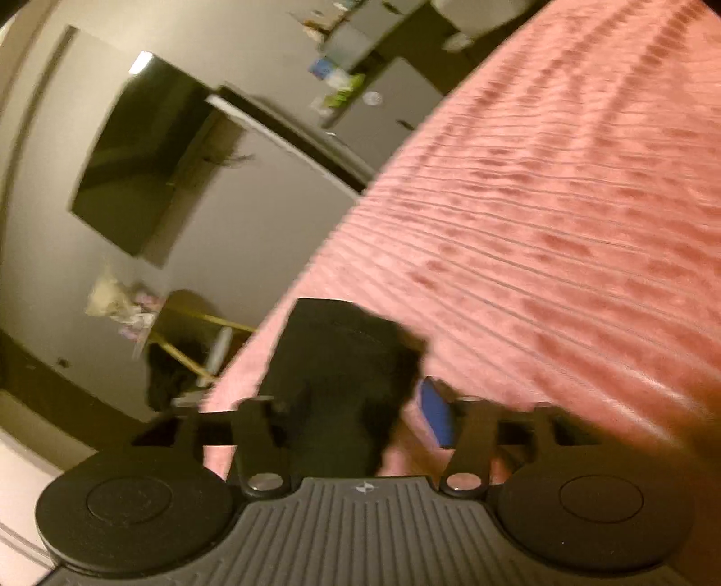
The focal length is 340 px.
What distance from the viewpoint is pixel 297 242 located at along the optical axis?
1.832 m

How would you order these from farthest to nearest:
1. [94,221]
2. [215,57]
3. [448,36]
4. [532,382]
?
[94,221] → [215,57] → [448,36] → [532,382]

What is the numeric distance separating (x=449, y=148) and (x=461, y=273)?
15.5cm

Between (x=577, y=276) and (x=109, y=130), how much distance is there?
1991 millimetres

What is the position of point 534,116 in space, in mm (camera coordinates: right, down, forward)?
(126, -142, 198)

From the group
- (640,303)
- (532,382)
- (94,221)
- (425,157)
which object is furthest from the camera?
(94,221)

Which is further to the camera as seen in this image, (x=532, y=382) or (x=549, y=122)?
(x=549, y=122)

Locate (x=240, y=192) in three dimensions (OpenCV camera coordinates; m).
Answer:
(-0.654, -0.611, 1.636)

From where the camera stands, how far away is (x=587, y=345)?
0.107 meters

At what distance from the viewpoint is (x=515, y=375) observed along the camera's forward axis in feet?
0.418

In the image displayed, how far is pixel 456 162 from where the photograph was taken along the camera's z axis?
252 millimetres

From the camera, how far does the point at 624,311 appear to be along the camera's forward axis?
9.9 cm

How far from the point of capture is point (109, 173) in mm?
1320

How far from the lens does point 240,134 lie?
1.468m

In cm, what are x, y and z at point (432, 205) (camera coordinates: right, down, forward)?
(5.2, -7.8, 24.9)

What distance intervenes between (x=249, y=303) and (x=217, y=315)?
0.227m

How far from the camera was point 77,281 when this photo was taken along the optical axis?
1.633 metres

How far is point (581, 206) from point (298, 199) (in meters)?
1.721

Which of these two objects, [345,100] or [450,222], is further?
[345,100]

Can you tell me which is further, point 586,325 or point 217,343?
point 217,343

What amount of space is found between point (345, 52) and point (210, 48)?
0.707 m

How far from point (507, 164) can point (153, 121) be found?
1.765 metres

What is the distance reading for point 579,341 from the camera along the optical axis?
111mm
